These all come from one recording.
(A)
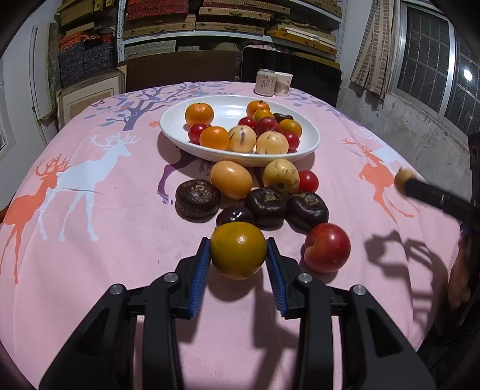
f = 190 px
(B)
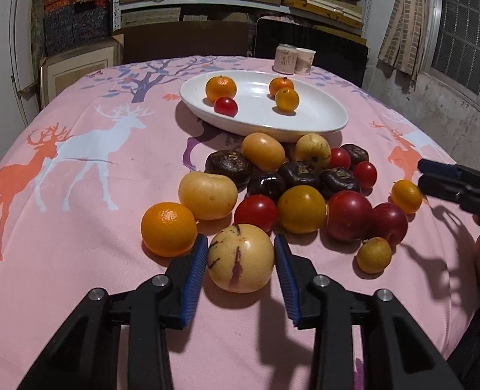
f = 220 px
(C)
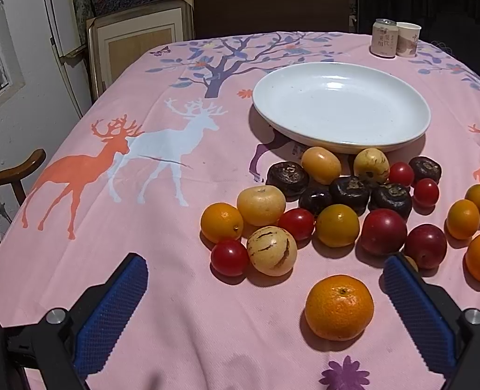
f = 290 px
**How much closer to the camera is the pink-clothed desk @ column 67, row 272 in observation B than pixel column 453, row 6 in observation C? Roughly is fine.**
871mm

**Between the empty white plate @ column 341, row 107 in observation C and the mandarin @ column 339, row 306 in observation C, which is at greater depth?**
the empty white plate

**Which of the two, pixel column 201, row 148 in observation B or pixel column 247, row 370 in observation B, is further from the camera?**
pixel column 201, row 148 in observation B

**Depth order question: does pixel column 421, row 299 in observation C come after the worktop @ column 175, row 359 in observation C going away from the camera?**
no

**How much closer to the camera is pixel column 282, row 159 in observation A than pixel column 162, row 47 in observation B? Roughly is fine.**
886mm

